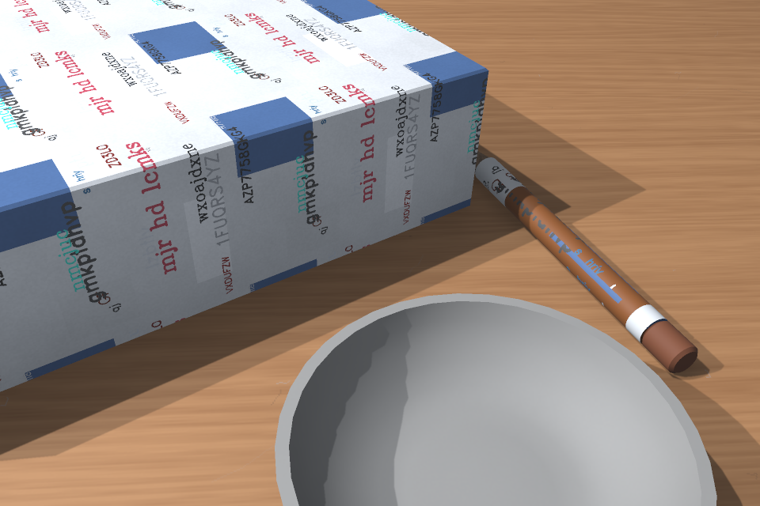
The camera sees the pen located at (x=589, y=268) at a depth of two hundred twenty-four millimetres.
Point (x=446, y=254) is at a depth of two hundred forty-one millimetres.
Seen from the camera, point (x=398, y=404) lies at a depth of one hundred eighty-four millimetres.
The photo places point (x=393, y=433) at a depth of one hundred seventy-eight millimetres.
